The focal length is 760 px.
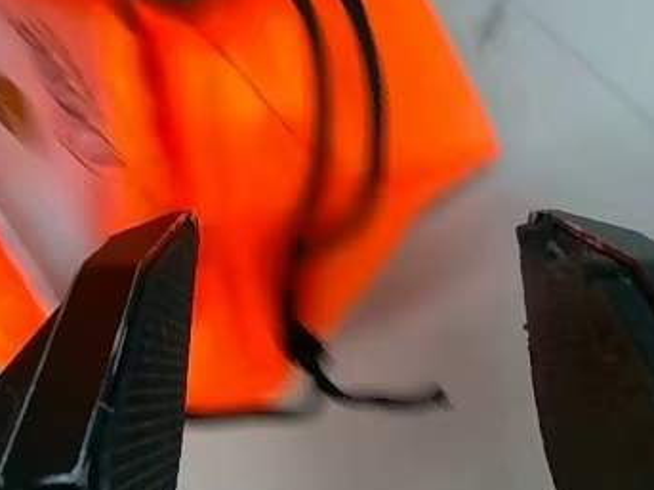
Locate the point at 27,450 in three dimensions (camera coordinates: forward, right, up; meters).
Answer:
(0.062, -0.024, -0.017)

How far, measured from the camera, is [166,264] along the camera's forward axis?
0.088 m

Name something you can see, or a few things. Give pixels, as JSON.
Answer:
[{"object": "black drawstring cord", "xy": [317, 90]}]

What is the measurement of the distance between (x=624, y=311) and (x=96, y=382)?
0.163ft

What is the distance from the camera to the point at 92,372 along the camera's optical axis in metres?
0.068

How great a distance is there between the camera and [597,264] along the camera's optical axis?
81 mm

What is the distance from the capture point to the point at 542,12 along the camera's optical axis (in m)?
0.290

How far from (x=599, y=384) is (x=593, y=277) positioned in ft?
0.035

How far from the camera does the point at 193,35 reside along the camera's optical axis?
136mm

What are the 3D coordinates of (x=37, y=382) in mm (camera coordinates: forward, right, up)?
(68, -26, -12)

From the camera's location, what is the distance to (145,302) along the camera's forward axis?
0.251ft

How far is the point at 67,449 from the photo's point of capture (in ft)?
0.203

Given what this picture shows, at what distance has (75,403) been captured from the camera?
65 mm
